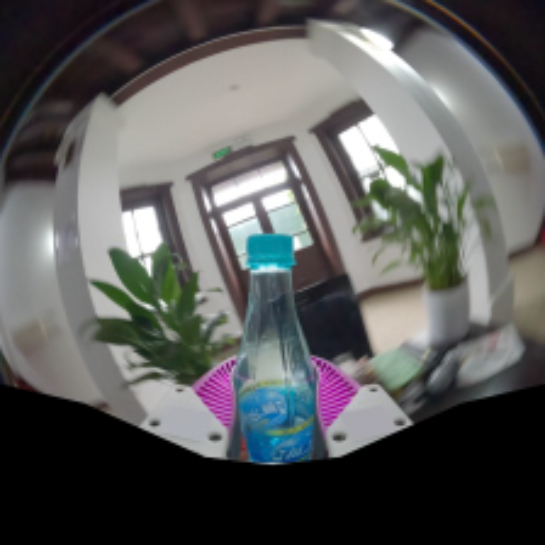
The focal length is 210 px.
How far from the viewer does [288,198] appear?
3.655m

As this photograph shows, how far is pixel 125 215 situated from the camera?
2742 mm

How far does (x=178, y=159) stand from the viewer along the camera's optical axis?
3017mm

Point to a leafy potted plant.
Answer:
(161, 317)

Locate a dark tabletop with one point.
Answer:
(495, 380)

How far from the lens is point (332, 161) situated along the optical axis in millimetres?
3179

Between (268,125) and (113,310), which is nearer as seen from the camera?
(113,310)

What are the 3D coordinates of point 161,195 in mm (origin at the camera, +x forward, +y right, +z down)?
(3145, -1937, -1305)

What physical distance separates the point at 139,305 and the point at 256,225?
341.7cm

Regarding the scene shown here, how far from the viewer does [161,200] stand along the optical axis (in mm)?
3184

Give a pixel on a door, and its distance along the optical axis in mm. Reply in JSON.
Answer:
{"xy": [256, 208], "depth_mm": 3670}

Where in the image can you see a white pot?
[446, 312]

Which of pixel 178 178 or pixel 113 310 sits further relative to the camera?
pixel 178 178

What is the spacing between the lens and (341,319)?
883 millimetres

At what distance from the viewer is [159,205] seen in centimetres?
324.2

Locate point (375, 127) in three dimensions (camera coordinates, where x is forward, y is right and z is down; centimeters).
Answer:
(235.5, 153.7, -216.1)

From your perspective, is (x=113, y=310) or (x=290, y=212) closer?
(x=113, y=310)

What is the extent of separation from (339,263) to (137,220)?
347.4 cm

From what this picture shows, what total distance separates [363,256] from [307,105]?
2782 mm

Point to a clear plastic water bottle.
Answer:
[271, 354]

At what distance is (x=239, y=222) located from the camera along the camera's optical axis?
368.9 cm

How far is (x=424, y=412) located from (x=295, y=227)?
11.750ft
